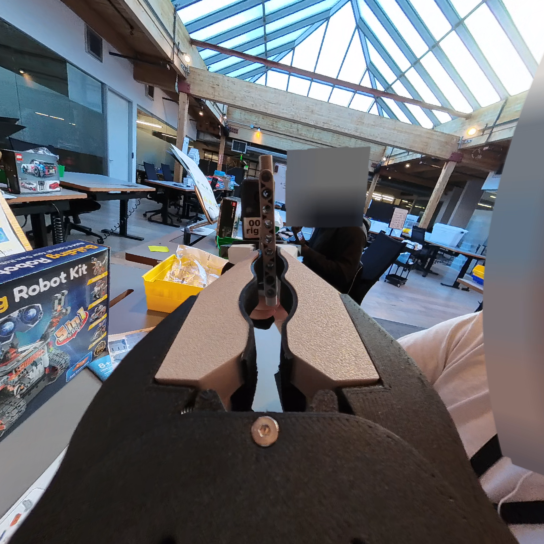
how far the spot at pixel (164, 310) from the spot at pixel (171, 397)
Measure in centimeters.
63.7 cm.
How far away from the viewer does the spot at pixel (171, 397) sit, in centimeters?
6.0 cm.
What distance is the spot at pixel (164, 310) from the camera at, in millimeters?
632 mm.
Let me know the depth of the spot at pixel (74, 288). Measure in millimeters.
346 mm.
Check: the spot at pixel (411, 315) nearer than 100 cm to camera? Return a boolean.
False
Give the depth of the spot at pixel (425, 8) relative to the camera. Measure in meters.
4.082 m.
